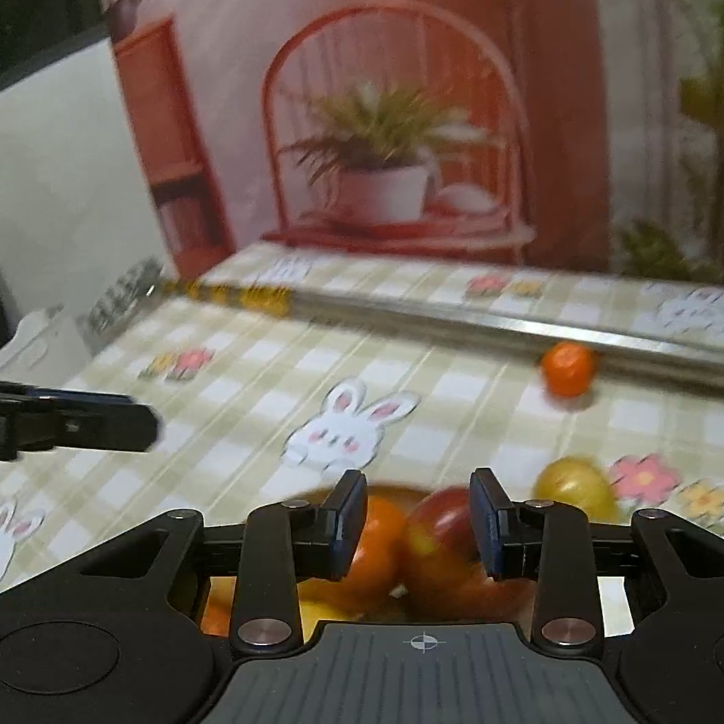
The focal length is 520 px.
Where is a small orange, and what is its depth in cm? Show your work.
Pixel: (566, 364)
Opposite edges: (568, 342), (568, 397)
Apparent size = 397 - 342 = 55 px
True size: about 3.9 cm
Depth = focal length * true size / apparent size = 520 * 3.9 / 55 = 36.9 cm
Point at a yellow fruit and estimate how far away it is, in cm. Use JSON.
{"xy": [574, 480], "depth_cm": 25.1}
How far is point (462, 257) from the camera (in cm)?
78.4
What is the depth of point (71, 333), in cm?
112.3
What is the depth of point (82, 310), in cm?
124.4
